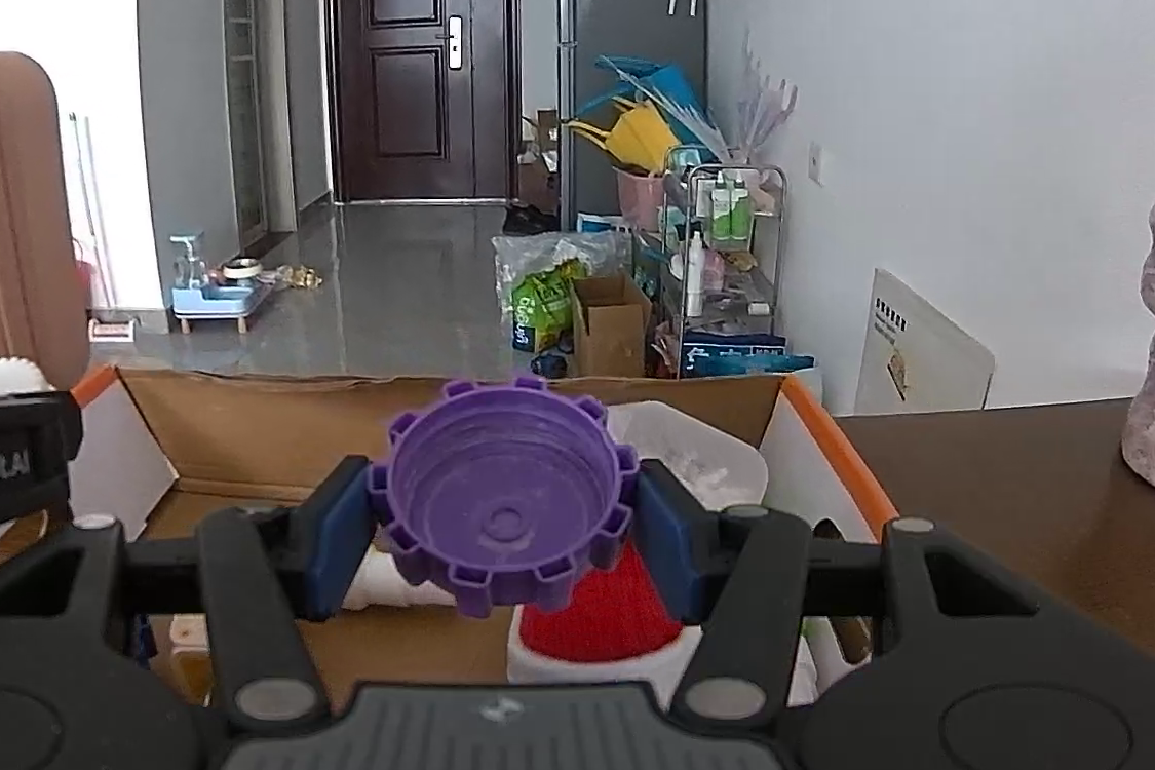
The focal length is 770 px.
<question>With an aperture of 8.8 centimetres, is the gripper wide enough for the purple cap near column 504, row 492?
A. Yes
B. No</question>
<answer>A.</answer>
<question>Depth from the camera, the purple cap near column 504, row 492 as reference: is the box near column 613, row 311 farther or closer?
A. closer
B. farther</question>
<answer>B.</answer>
